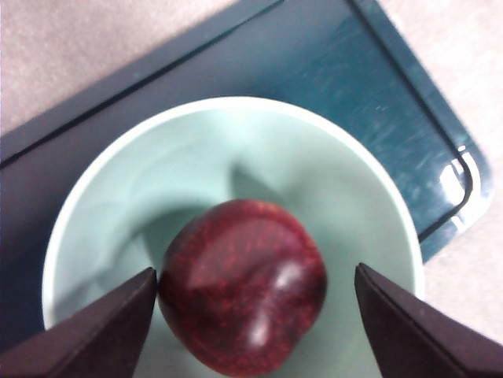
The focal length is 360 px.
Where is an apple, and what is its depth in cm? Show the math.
Pixel: (244, 281)
Opposite edges: (185, 343), (302, 226)
Apparent span = √((302 − 185)² + (343 − 226)²) = 165 px
Physical span ≈ 5.5 cm
Distance from the camera = focal length × physical span ÷ apparent span = 360 × 5.5 ÷ 165 = 12.0 cm
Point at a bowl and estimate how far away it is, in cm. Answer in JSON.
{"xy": [207, 153], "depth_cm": 14.8}
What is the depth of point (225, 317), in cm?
10.9
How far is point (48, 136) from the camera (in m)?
0.162
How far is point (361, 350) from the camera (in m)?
0.129
